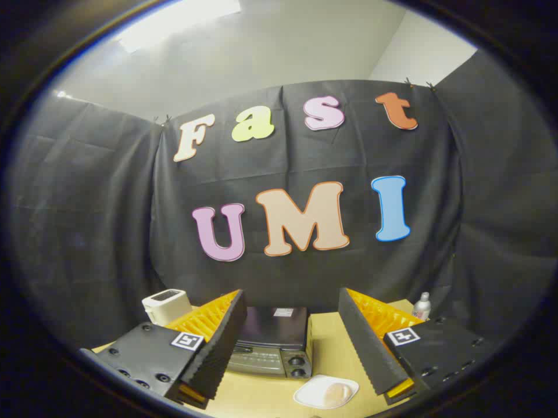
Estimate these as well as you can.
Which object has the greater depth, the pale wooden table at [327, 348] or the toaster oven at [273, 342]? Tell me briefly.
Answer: That would be the pale wooden table.
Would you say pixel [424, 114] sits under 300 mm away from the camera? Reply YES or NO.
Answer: NO
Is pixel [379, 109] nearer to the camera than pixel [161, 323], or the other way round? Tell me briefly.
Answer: It looks like pixel [161, 323] is nearer.
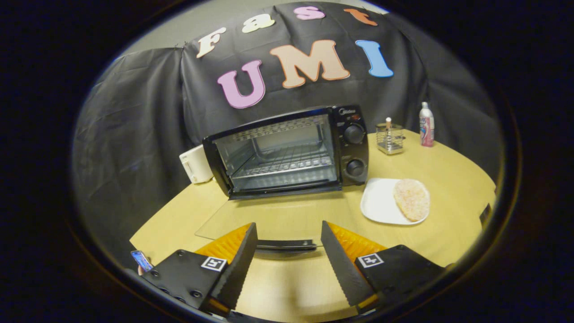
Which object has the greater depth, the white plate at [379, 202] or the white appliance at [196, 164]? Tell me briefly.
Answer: That would be the white appliance.
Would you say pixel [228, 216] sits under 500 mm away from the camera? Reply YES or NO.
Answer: YES
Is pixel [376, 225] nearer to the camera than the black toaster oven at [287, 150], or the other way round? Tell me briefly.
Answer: It looks like pixel [376, 225] is nearer.
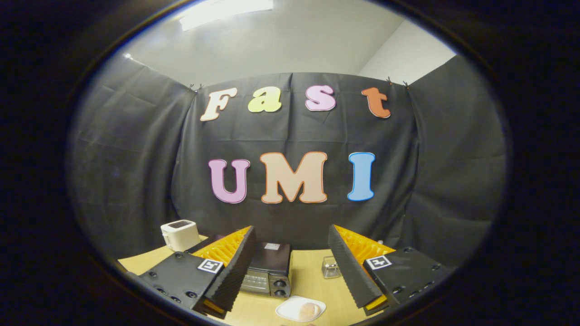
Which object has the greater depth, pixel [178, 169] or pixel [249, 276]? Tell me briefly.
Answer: That would be pixel [178, 169].
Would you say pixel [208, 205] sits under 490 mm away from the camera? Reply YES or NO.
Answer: NO
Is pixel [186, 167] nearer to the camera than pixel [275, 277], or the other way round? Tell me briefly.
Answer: It looks like pixel [275, 277] is nearer.
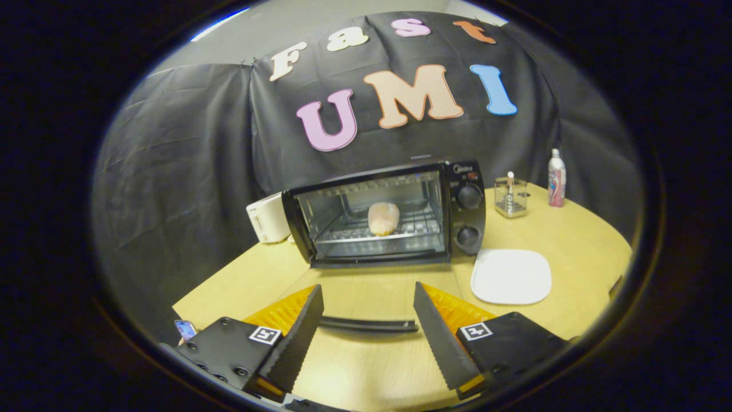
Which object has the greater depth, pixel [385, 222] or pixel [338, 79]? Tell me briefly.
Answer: That would be pixel [338, 79].
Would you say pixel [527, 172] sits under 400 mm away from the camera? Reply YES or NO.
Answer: NO
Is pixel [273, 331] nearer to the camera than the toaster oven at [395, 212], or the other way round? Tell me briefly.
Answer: It looks like pixel [273, 331] is nearer.
